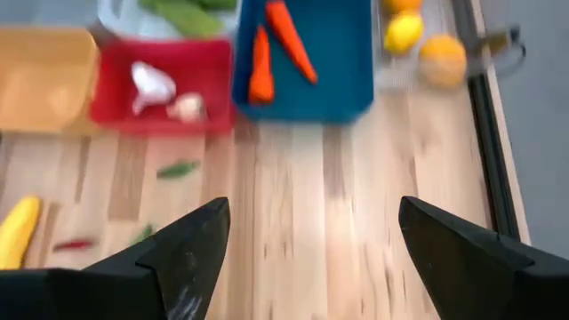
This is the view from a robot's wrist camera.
If the robot turns its camera a little to the right, does the orange seen at 442,58 move toward the middle of the view? yes
Sliding the lemon straight sideways out of the frame, which way is the longer trip, right or left? left
